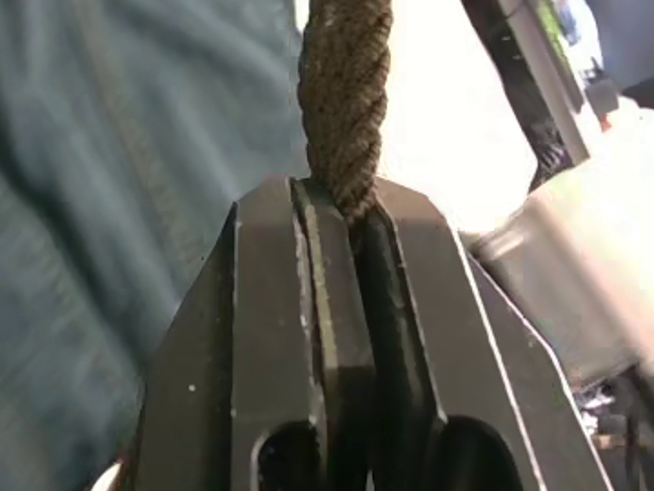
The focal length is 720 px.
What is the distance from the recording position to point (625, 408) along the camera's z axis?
0.176 meters

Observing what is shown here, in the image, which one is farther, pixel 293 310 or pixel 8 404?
pixel 8 404

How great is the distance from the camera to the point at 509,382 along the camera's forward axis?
0.211 feet

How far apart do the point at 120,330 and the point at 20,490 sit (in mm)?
56

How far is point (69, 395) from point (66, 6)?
13.1 centimetres

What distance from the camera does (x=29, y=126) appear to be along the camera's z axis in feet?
0.692

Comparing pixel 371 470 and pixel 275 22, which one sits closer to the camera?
pixel 371 470

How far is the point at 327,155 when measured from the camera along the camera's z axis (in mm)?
81

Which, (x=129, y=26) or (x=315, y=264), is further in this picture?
(x=129, y=26)

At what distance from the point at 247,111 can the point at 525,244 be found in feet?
0.600

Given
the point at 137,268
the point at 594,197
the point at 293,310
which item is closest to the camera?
the point at 293,310

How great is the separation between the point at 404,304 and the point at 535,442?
16mm

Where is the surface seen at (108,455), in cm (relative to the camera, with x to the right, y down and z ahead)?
(-6.1, 5.8, 20.3)

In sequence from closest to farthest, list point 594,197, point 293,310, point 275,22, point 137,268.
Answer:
point 293,310
point 594,197
point 137,268
point 275,22

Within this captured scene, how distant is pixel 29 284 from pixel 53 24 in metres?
0.091

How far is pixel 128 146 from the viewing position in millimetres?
247

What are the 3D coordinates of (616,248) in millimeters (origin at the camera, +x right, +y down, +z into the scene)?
(63, 0, 161)

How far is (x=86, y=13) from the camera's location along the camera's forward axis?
9.75 inches

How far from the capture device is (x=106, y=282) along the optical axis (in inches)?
8.75

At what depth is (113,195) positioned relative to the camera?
0.234 metres

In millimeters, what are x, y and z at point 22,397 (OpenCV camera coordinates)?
(-79, 39, 187)

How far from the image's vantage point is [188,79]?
0.289 m

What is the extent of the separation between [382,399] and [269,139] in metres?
0.268
